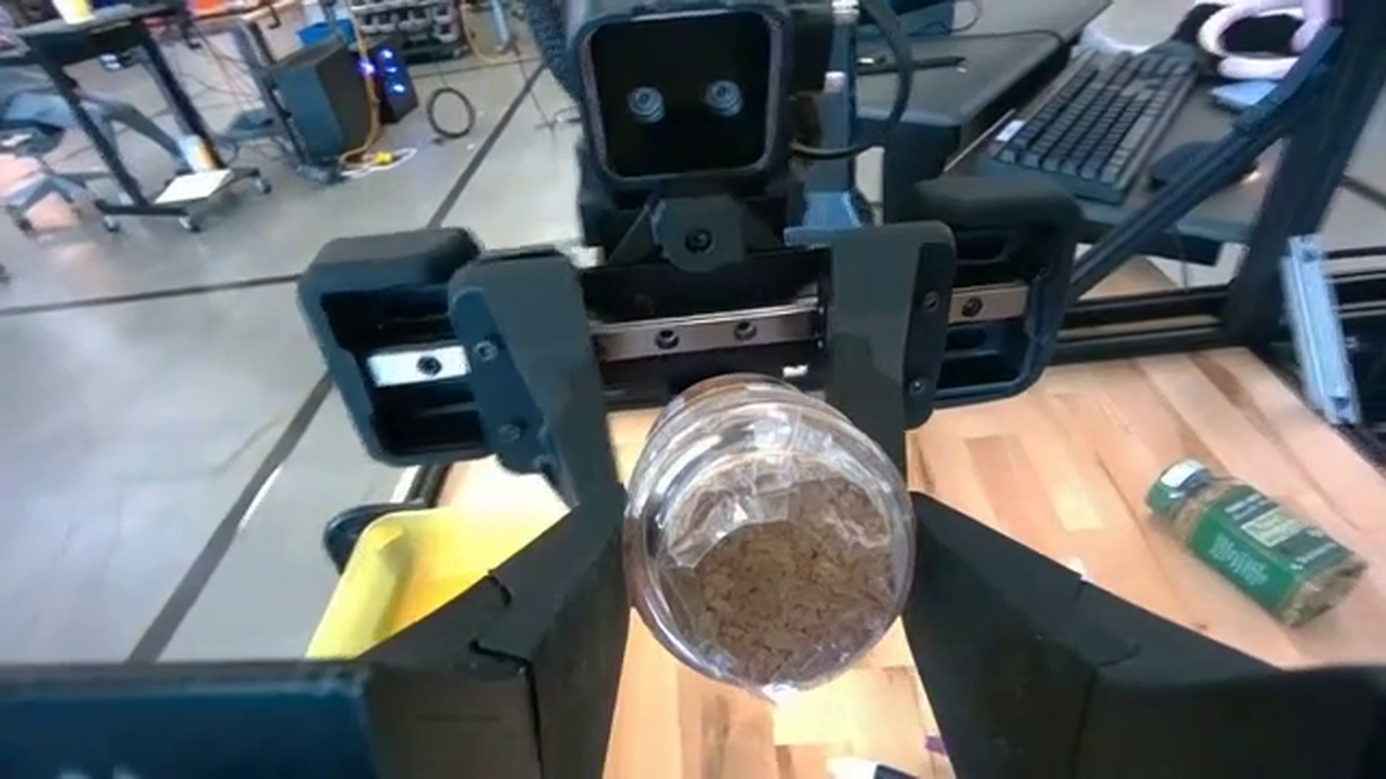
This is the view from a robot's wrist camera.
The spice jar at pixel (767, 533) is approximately 4 centimeters in width.
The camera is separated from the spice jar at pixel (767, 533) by 8 centimeters.
